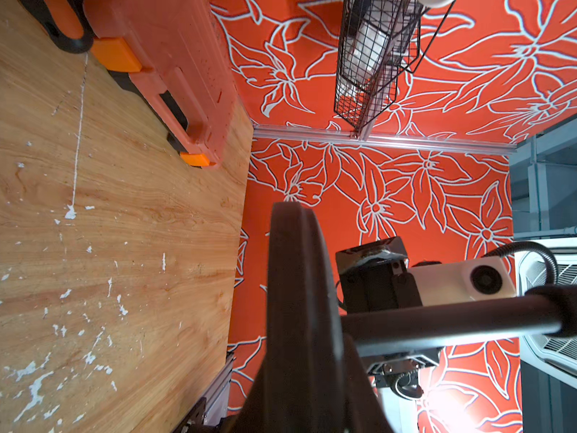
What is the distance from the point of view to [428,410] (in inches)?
29.20

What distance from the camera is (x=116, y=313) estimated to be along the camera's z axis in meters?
0.337

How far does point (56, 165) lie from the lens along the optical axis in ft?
0.817

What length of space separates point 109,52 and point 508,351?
1159 millimetres

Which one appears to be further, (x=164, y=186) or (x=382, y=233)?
(x=382, y=233)

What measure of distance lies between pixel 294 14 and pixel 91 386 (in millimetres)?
621

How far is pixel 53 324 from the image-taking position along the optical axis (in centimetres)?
26.2

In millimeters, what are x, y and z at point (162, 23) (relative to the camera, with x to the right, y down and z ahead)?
(-142, -205, 284)

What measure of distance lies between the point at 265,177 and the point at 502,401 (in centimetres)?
103.8

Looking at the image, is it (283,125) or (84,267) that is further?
(283,125)

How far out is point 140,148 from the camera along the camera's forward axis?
0.349m

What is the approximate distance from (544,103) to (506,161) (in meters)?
0.291

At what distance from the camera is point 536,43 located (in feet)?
1.373

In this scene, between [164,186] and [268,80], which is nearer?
[164,186]

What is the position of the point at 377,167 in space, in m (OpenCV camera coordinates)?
(0.330, -0.172, 0.868)

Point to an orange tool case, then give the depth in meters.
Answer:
[170, 68], 0.304 meters

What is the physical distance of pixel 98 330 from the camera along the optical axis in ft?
1.027

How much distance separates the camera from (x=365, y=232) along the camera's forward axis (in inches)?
33.10
